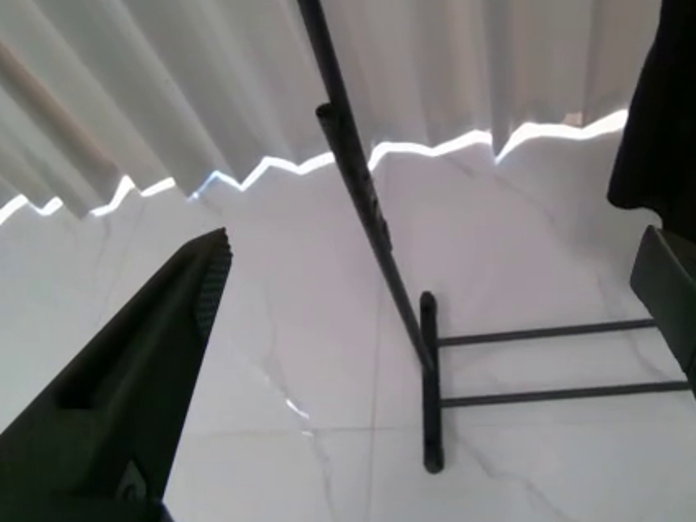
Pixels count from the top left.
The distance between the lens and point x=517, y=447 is 102 centimetres.
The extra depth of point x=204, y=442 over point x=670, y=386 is 19 centimetres.
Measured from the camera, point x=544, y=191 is 134 centimetres away.
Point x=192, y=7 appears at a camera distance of 122 centimetres.
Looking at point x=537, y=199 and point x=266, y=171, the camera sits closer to point x=537, y=199.
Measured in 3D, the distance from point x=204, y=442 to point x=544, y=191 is 101 centimetres.
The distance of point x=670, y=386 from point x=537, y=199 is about 54 centimetres.
